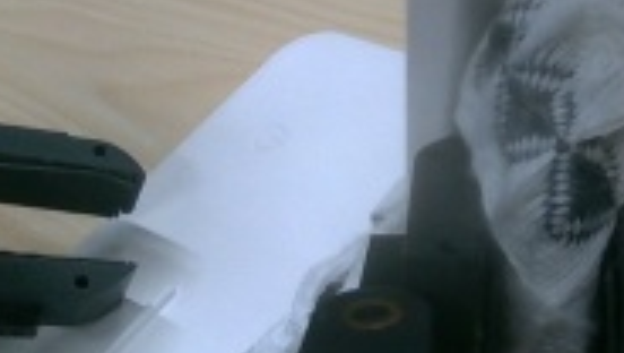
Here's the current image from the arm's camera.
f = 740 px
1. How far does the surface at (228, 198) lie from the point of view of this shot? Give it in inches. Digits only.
8.0
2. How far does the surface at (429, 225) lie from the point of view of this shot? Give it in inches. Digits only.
3.2
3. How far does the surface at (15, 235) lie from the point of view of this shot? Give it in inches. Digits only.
9.6
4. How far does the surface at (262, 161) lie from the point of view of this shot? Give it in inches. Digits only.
8.2
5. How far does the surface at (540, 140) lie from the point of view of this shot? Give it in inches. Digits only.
3.1
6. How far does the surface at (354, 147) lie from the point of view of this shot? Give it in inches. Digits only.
7.8
